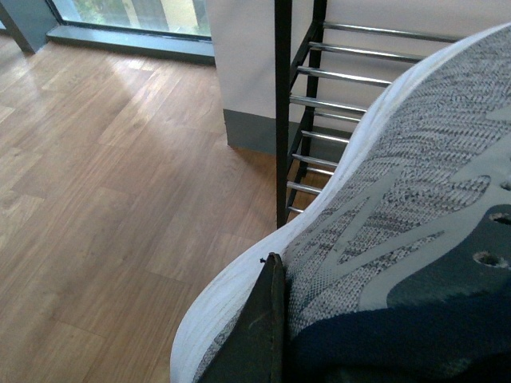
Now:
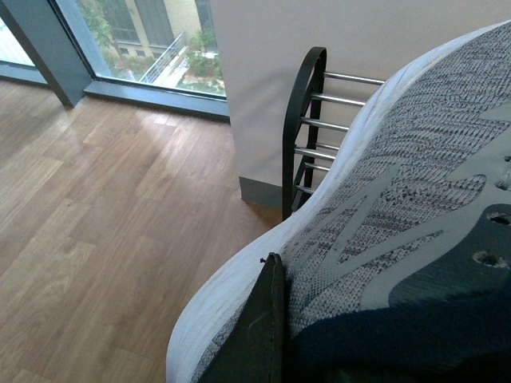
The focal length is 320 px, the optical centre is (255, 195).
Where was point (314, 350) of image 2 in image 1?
on the gripper
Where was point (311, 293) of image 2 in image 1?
on the gripper
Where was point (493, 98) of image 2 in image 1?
moved
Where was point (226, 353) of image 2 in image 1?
on the gripper
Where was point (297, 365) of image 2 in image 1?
on the gripper
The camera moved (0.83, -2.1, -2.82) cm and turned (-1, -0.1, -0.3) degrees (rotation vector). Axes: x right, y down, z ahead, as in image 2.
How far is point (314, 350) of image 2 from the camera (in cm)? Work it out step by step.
Same point in image 1: it moves with the camera, so can't triangulate
Depth by eye ≈ 6.5 cm
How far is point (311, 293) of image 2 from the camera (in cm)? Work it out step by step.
Same point in image 1: it moves with the camera, so can't triangulate
Depth by eye ≈ 7.5 cm
